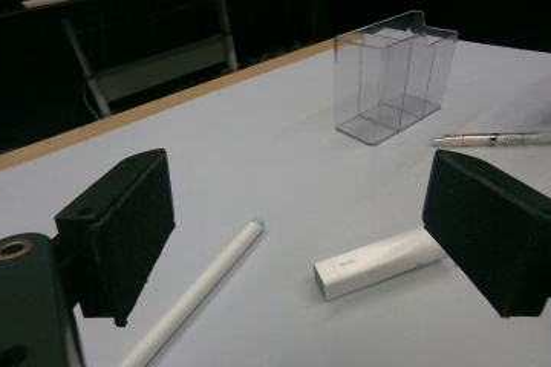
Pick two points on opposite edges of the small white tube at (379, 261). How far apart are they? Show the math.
True size ≈ 2.3 cm
Edges: (372, 243), (385, 277)
Size in pixels = sqrt((385 - 372)^2 + (277 - 243)^2) = 36 px
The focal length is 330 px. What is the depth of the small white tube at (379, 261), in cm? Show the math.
Distance from the camera = focal length * true size / size in pixels = 330 * 2.3 / 36 = 21.1 cm
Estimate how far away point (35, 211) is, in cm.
32.9
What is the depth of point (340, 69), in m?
0.336
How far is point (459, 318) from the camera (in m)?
0.197
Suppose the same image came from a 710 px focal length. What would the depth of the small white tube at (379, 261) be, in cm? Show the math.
Distance from the camera = focal length * true size / size in pixels = 710 * 2.3 / 36 = 45.4 cm
